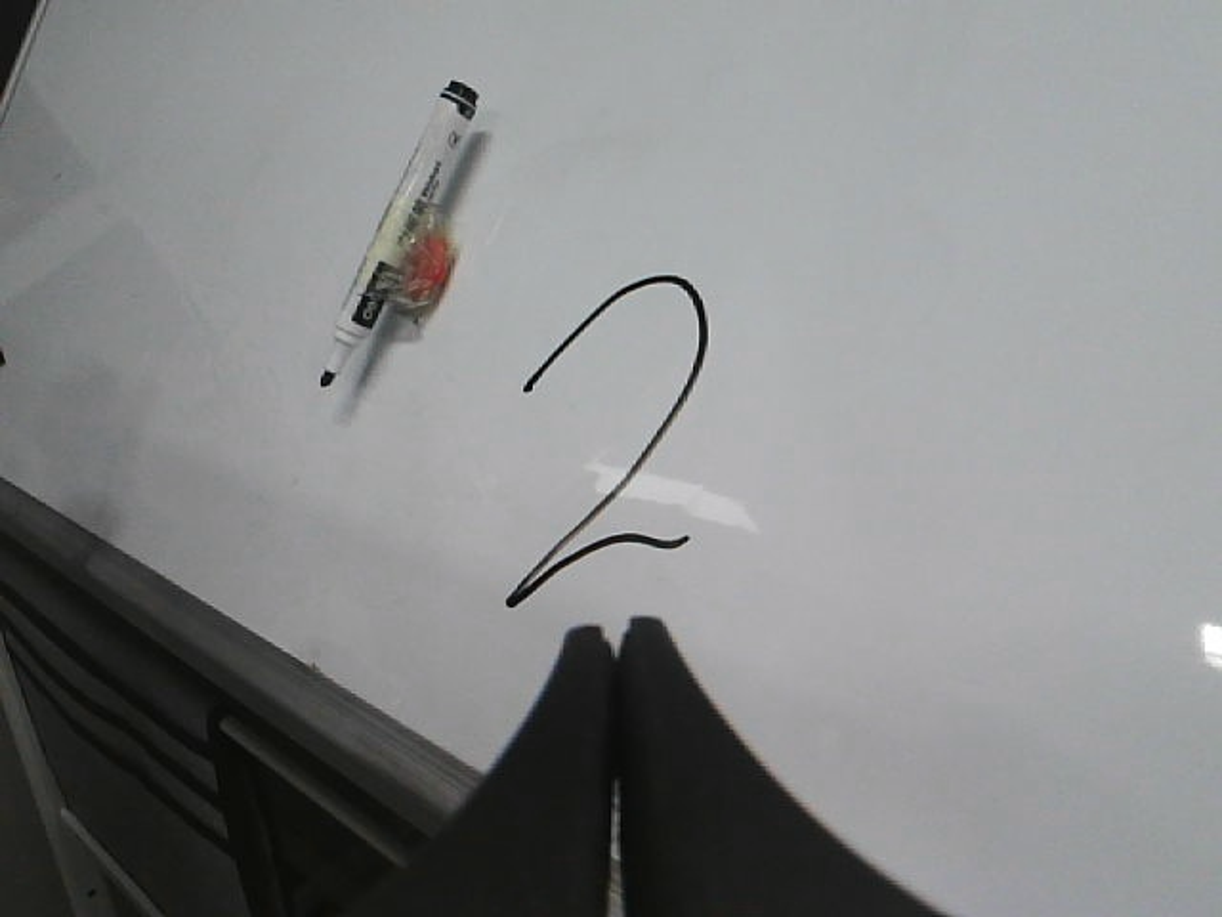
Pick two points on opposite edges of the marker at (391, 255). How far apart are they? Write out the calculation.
True span ≈ 12.3 cm
Endpoints: (347, 359), (465, 86)
Apparent span = √((465 − 347)² + (359 − 86)²) = 297 px
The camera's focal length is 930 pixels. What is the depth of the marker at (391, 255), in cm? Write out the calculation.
Depth = focal length × true span / apparent span = 930 × 12.3 / 297 = 38.5 cm
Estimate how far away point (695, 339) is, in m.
0.319
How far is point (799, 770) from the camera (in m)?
0.269
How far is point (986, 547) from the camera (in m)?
0.251
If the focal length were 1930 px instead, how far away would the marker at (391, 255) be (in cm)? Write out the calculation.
Depth = focal length × true span / apparent span = 1930 × 12.3 / 297 = 79.9 cm
